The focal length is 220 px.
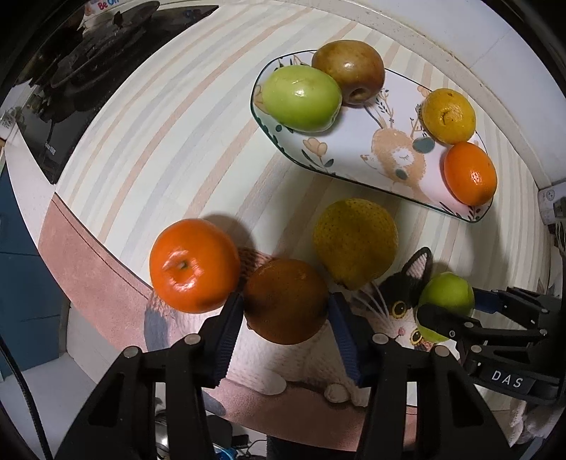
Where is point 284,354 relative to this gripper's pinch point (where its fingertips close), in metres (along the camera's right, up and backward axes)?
(0.000, -0.057, -0.028)

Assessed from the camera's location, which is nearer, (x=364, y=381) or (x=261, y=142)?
(x=364, y=381)

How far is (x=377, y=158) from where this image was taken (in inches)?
6.76

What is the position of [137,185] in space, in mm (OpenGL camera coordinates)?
(-138, 52, -165)

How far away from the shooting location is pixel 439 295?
13.2 cm

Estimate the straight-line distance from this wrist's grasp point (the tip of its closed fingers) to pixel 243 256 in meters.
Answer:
0.052

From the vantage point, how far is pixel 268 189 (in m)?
0.172

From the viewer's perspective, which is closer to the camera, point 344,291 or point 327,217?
point 327,217

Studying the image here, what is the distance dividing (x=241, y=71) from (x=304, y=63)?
0.071 m

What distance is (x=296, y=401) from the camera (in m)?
0.154

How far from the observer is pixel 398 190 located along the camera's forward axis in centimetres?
15.2

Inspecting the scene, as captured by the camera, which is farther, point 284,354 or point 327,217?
point 284,354

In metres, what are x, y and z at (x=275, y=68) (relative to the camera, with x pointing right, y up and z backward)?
(-0.008, 0.163, -0.159)

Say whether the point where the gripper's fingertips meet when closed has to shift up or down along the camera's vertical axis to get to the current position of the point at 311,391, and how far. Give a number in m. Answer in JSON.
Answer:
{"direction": "down", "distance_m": 0.097}

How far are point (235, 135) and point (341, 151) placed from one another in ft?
0.308

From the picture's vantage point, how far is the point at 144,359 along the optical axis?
0.061 metres

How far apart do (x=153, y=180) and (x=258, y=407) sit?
226 millimetres

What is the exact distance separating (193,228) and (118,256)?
108 millimetres

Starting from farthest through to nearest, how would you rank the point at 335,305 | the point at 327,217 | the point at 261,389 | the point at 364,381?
the point at 261,389, the point at 327,217, the point at 335,305, the point at 364,381

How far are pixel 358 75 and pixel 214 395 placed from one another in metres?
0.296

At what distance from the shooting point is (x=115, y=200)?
0.534 ft

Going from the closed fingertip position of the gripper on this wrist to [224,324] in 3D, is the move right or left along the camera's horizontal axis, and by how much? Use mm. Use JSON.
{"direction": "left", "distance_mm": 26}

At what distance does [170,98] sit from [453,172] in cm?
29.8

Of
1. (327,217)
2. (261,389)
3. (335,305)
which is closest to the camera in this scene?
(335,305)

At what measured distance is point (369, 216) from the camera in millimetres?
119

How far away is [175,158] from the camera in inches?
6.69

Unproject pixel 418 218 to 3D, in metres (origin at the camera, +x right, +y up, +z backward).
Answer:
(0.127, 0.021, -0.177)
